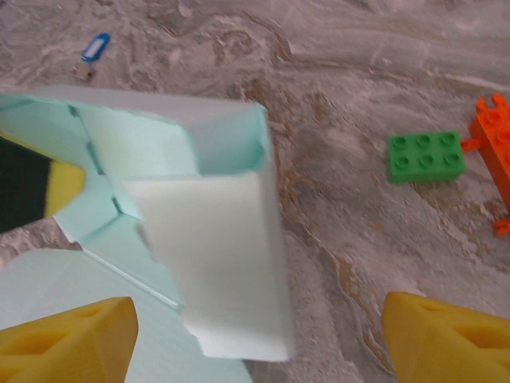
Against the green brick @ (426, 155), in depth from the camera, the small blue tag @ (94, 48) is farther.
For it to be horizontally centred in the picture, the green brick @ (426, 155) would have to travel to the left.
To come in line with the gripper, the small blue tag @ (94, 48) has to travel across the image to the right.
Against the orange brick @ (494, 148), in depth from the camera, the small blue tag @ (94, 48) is farther.
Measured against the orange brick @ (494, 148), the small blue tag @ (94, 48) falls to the left in the image.
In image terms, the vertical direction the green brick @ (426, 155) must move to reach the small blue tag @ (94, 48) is up.
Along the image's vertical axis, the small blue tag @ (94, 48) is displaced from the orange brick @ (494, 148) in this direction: up.
